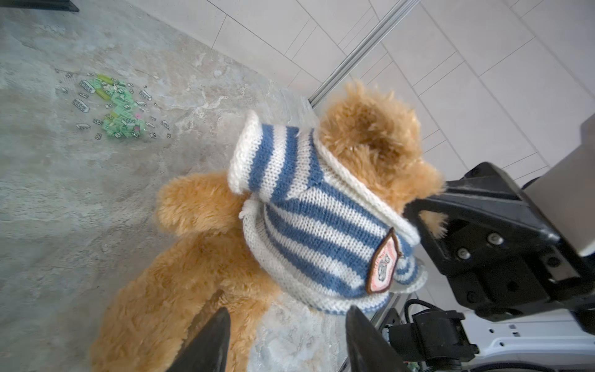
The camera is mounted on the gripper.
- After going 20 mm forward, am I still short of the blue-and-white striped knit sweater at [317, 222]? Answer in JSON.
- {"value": true}
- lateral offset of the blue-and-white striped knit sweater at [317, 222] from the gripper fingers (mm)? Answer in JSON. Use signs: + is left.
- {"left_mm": -18}
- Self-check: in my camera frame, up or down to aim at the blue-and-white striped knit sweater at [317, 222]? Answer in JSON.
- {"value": "up"}
